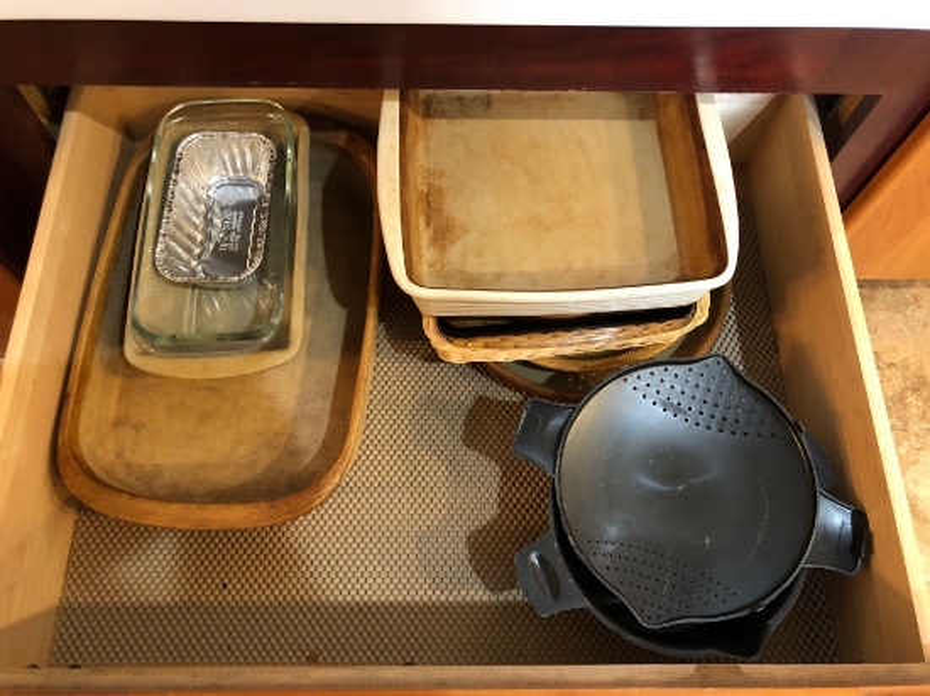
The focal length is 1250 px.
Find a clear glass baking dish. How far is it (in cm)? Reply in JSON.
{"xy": [215, 228], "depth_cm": 120.6}
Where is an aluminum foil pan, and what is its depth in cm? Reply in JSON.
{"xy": [217, 208], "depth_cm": 121.7}
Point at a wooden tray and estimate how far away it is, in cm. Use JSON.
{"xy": [244, 414], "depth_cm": 116.2}
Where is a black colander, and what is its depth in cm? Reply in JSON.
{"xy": [690, 490], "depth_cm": 108.7}
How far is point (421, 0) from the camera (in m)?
0.926
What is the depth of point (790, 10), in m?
0.931
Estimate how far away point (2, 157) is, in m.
1.141
